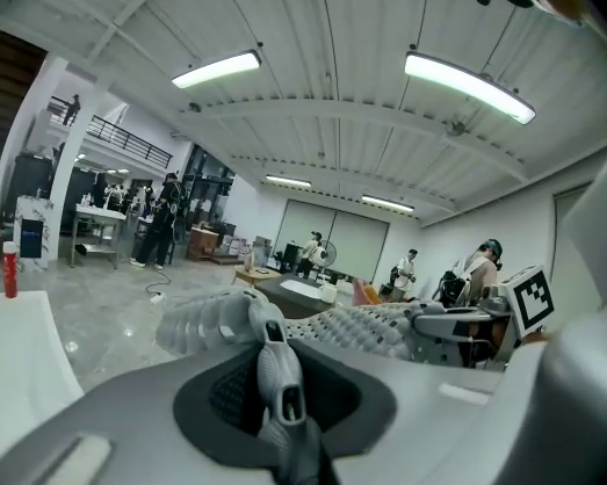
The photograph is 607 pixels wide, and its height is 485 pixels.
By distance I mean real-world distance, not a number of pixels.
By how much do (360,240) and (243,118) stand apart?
4.05m

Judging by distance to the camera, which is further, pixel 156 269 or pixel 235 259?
pixel 235 259

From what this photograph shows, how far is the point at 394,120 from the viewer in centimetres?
175.7

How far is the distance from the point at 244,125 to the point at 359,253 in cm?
416.0

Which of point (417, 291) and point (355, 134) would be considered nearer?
point (355, 134)

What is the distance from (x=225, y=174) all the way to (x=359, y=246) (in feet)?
15.22

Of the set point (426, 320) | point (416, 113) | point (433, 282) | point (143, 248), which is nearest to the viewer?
point (426, 320)

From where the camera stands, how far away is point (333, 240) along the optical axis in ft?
16.32

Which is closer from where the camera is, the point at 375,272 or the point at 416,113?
the point at 416,113

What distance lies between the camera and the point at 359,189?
4.36m

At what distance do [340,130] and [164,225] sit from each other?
3.15 m

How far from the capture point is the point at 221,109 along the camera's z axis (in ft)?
7.29

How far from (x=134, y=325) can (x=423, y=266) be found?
19.297 ft

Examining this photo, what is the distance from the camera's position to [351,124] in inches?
90.40

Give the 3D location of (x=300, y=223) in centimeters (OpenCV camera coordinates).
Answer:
(-9.7, -56.0, 507.6)

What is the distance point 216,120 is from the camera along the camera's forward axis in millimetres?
2580

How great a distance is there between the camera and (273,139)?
3.17 m

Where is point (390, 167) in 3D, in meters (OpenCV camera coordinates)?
(1.679, -1.430, 3.129)

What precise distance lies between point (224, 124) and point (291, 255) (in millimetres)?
3498

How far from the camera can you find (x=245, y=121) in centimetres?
265.9

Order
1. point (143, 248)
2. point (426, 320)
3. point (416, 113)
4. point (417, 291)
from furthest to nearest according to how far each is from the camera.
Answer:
point (417, 291)
point (143, 248)
point (416, 113)
point (426, 320)

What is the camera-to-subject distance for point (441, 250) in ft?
12.67

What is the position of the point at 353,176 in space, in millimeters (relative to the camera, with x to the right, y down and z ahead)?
(1130, -1466, 3812)
